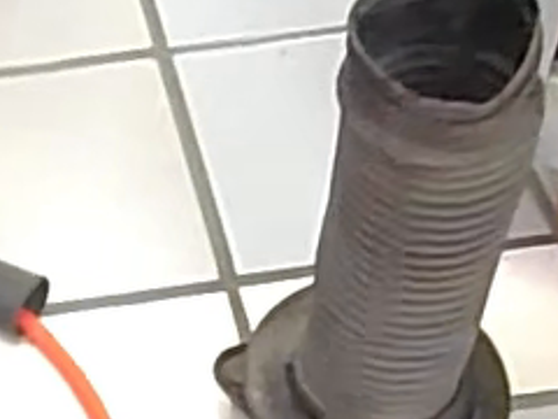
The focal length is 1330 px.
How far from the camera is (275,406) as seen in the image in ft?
2.266

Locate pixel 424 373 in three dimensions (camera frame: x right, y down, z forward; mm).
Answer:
(68, 79, 650)

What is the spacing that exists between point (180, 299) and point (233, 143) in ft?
0.767

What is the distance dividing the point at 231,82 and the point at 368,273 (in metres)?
0.386

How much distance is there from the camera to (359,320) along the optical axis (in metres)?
0.636

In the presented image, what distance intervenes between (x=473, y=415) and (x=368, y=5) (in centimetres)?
24.2

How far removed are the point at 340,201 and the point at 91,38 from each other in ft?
1.306

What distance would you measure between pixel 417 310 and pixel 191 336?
217 mm

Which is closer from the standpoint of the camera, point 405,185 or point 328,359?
point 405,185

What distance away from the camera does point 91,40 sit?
0.928 m

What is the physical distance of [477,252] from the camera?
0.594 metres

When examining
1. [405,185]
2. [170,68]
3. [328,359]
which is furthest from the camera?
[170,68]

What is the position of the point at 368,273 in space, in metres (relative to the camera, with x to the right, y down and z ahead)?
(0.040, 0.029, 0.612)

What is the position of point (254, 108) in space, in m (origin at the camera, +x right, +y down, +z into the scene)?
(-0.019, -0.074, 0.990)

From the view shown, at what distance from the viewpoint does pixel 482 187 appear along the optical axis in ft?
1.824

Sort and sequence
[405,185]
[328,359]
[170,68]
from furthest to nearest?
1. [170,68]
2. [328,359]
3. [405,185]

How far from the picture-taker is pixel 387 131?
0.533 m

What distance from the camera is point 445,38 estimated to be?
578mm

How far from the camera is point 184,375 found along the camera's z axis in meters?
0.798

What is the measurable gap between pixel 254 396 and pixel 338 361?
63mm

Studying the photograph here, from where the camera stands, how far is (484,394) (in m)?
0.703

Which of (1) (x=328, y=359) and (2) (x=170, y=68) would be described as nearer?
(1) (x=328, y=359)
